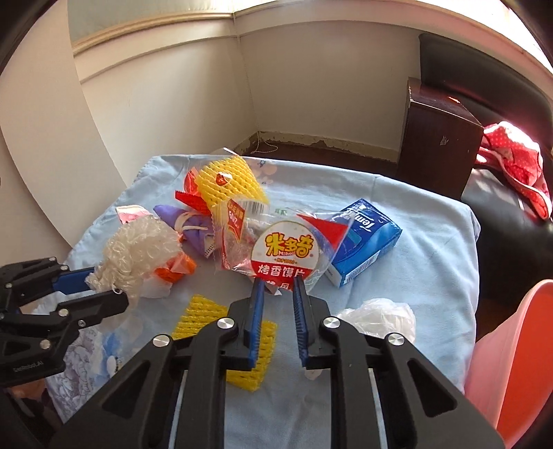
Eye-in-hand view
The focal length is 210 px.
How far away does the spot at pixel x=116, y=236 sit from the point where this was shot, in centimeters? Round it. The depth is 12 centimeters.
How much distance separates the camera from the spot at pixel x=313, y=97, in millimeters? I'd estimate 1054 millimeters.
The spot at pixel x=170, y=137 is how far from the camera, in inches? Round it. Maybe 34 inches.
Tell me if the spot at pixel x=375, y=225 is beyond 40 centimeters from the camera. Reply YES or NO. NO
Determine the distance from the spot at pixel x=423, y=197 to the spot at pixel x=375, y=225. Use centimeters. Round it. It's about 9 centimeters.
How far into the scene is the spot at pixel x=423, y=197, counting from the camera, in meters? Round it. Maybe 0.20 meters.
